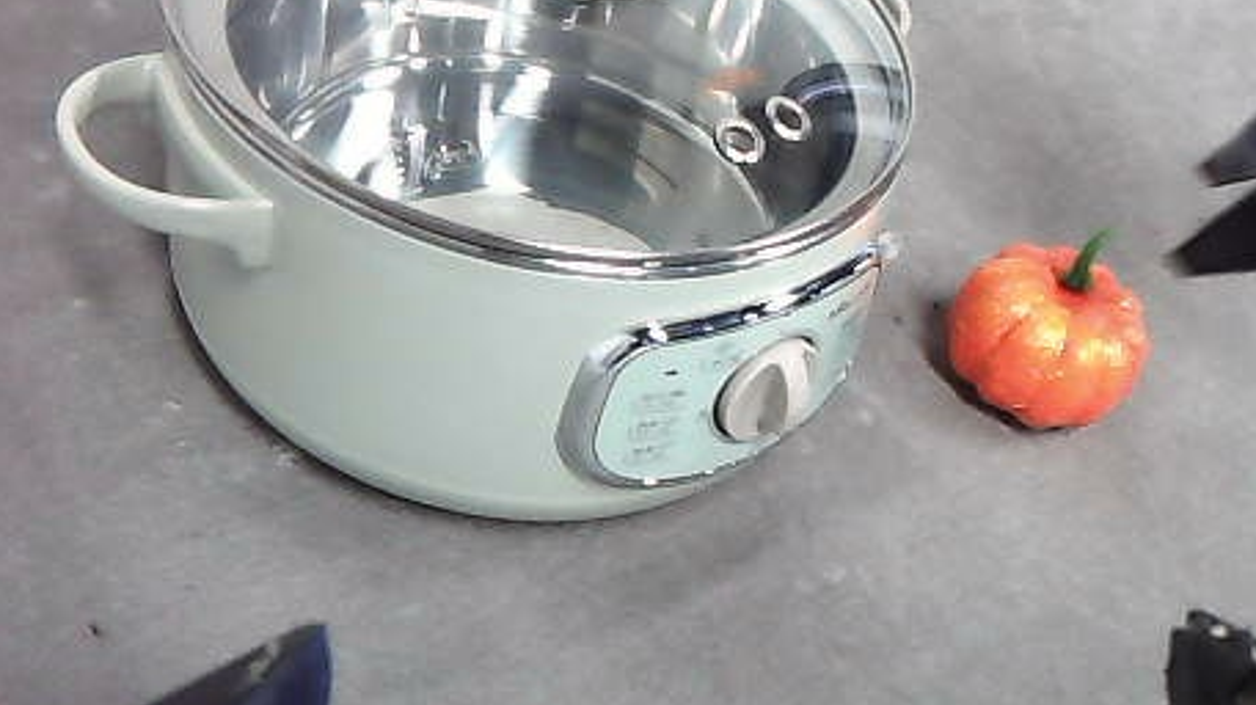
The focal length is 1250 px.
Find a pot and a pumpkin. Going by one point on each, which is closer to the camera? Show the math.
Pot: pixel (488, 337), depth ≈ 34.8 cm
Pumpkin: pixel (1048, 337), depth ≈ 50.2 cm
Comparison: 34.8 < 50.2
Closer to the camera: pot
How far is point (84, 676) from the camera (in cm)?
37.0
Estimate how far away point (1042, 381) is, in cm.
50.7
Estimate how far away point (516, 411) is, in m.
0.37
